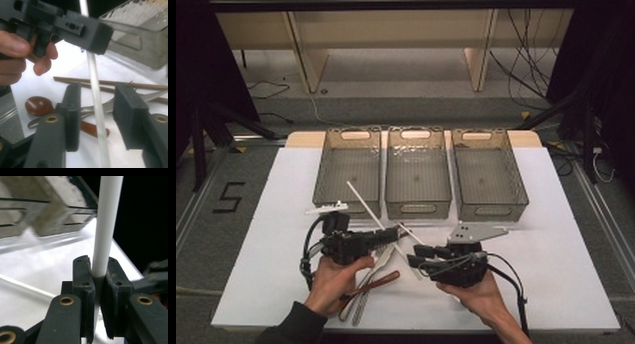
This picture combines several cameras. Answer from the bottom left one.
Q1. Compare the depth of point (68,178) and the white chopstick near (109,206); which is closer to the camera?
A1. the white chopstick near (109,206)

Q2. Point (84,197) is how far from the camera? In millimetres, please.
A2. 415 mm

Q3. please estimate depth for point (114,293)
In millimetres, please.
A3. 77 mm

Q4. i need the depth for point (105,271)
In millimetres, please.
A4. 89 mm

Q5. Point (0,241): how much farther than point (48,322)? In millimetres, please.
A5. 196 mm

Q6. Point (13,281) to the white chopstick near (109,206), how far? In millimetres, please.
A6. 193 mm

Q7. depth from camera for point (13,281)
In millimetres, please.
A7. 229 mm

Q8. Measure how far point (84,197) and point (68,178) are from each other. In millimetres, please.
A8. 61 mm

